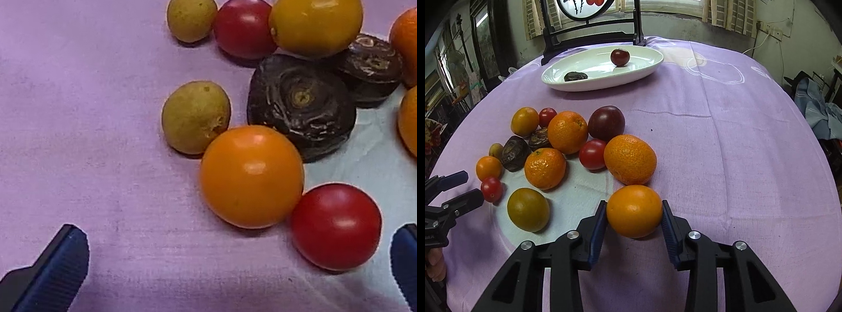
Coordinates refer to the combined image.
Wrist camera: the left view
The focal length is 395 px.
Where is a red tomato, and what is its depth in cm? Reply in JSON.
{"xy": [336, 226], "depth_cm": 11.9}
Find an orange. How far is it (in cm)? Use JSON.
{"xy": [250, 175], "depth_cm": 11.9}
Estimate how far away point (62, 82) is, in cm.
16.7
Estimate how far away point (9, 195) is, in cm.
13.2
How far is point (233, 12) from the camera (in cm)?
17.8
